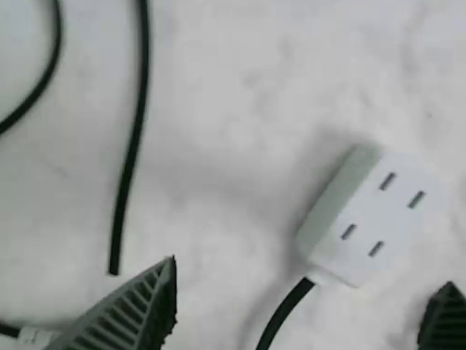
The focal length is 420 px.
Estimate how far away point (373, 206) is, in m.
0.146
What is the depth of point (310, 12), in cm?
13.2
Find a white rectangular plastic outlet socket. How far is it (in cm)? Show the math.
Position in the image: (378, 200)
Endpoints: (329, 272), (409, 161)
Span in the image = √((409 - 329)² + (272 - 161)²) = 137 px
True span ≈ 4.7 cm
Distance = focal length × true span / span in the image = 420 × 4.7 / 137 = 14.4 cm
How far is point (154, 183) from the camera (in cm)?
15.4
